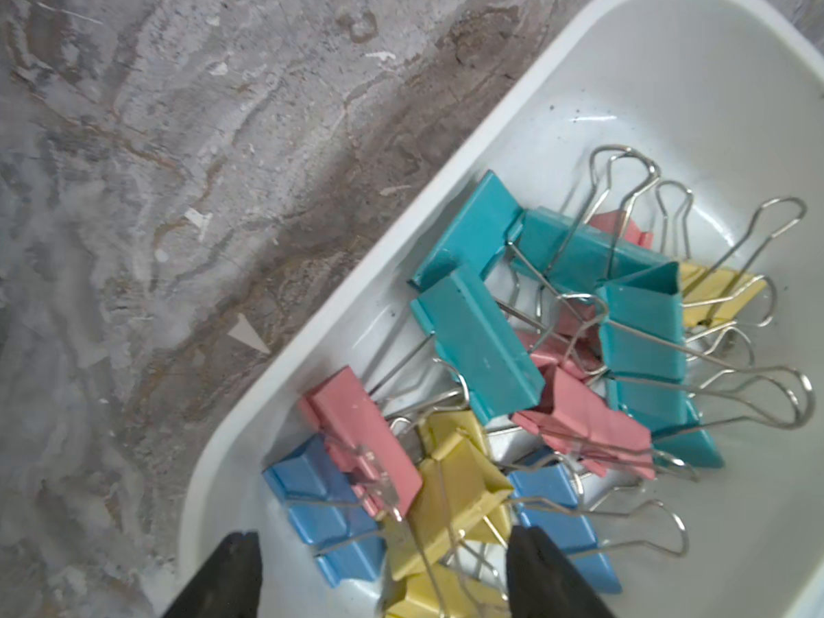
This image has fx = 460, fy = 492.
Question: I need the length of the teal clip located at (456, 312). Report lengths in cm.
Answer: 5.1 cm

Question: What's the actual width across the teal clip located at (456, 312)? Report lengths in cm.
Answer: 2.5 cm

